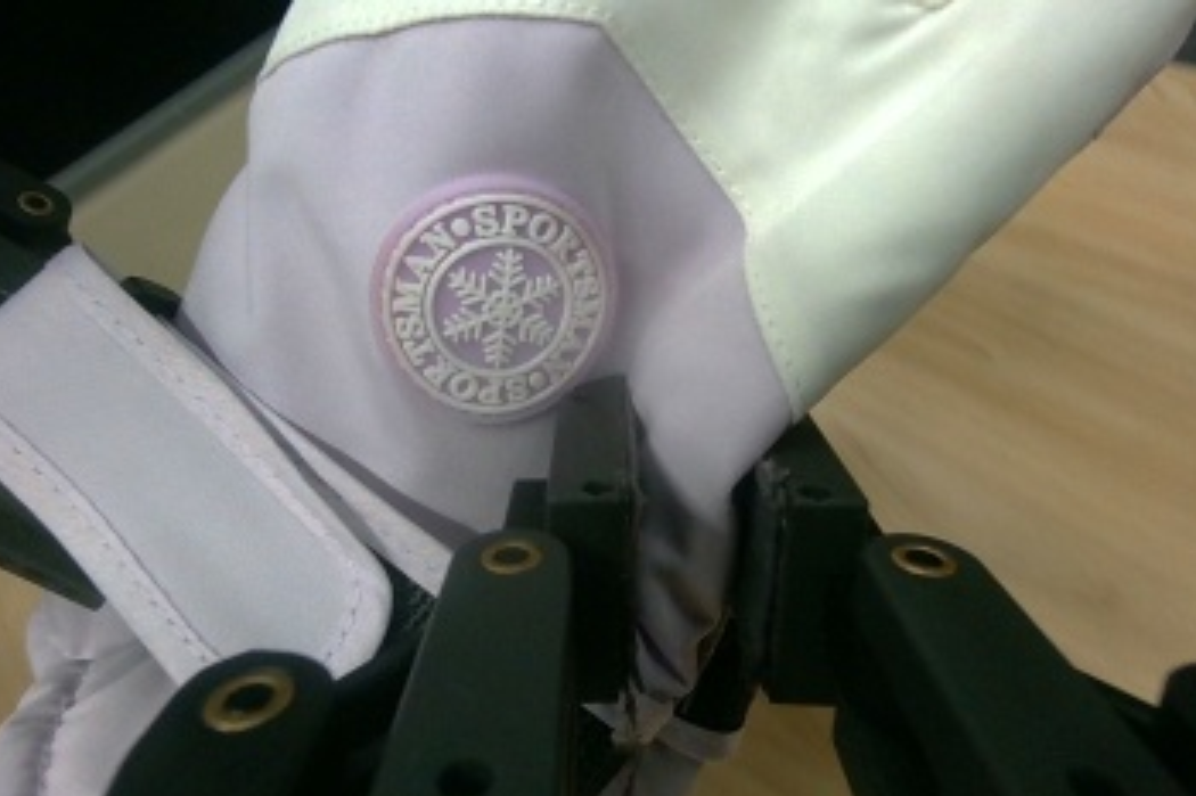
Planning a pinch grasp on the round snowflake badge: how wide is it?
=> 3 cm.
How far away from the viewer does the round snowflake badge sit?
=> 9 cm.
